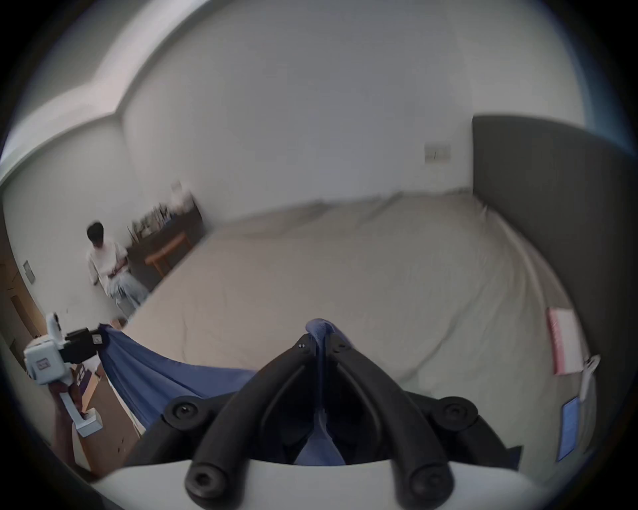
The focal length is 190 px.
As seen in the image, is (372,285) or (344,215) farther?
(344,215)

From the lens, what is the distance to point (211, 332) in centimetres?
53.9

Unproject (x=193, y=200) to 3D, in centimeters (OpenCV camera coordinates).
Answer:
(-119.9, -53.1, 150.5)

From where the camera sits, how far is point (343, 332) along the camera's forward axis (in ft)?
1.47

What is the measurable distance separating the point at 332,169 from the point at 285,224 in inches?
18.18

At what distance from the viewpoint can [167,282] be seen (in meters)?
0.95

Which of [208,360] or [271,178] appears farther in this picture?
[271,178]

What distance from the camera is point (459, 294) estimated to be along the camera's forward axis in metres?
0.43

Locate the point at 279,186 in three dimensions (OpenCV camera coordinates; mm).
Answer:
(-284, -494, 1270)

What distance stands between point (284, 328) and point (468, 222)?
0.86 m

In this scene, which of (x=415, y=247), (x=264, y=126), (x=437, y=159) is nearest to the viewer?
(x=415, y=247)

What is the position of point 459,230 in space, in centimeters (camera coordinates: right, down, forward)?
(59.1, -10.8, 65.0)

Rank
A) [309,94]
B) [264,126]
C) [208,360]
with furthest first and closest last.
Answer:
[264,126]
[309,94]
[208,360]

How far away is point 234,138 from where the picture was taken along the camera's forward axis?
1096 mm

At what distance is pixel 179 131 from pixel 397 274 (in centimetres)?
190.4

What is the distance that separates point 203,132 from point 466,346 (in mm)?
1875

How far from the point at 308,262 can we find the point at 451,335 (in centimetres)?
54.9

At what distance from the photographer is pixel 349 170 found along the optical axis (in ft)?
3.62

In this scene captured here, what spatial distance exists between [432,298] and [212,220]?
5.954 ft

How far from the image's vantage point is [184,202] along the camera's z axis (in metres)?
1.41

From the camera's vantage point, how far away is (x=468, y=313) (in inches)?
14.71

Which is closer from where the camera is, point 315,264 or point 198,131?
point 315,264

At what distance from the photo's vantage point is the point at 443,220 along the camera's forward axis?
73.9 cm
